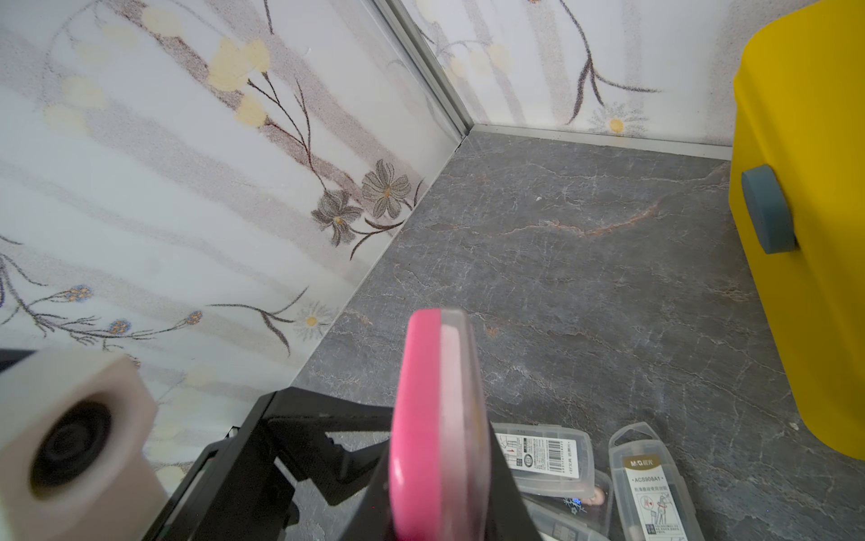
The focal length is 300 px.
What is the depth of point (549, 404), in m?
0.300
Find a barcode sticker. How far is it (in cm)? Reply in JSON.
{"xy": [542, 455], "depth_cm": 24.7}
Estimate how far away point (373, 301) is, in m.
0.543
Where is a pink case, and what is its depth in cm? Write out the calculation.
Position in the image: (439, 433)
Endpoints: (393, 424), (488, 424)
Apparent size = 488 - 393 = 95 px
True size: about 2.1 cm
Depth = focal length * true size / apparent size = 300 * 2.1 / 95 = 6.6 cm
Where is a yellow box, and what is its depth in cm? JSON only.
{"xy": [779, 74], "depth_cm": 16.6}
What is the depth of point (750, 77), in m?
0.175
